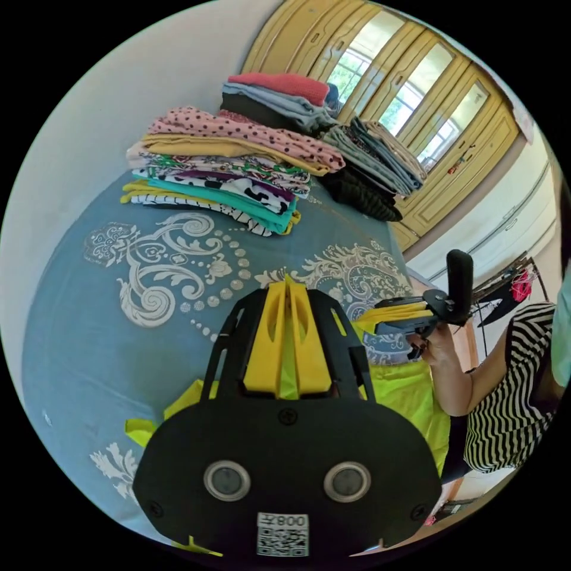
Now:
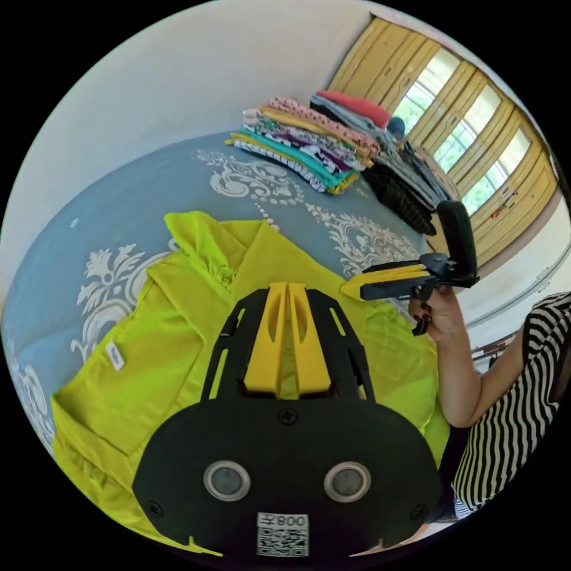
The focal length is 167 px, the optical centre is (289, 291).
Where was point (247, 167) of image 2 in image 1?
[158, 241]
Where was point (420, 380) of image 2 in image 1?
[416, 408]
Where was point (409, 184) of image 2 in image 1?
[365, 169]
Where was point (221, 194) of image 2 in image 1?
[142, 325]
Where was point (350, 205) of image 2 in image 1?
[307, 236]
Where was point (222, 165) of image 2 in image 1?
[124, 257]
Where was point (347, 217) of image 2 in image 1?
[311, 264]
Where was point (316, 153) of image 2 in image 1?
[246, 189]
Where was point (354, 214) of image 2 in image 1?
[317, 251]
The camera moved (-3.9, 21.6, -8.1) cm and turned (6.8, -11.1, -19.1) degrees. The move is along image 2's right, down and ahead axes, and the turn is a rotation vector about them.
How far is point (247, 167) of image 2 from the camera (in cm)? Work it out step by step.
In image 1: (158, 241)
Lens distortion: too large to triangulate
Estimated depth ≈ 38.1 cm
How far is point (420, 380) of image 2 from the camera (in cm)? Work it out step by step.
In image 1: (416, 408)
Lens distortion: too large to triangulate
Estimated depth ≈ 25.5 cm
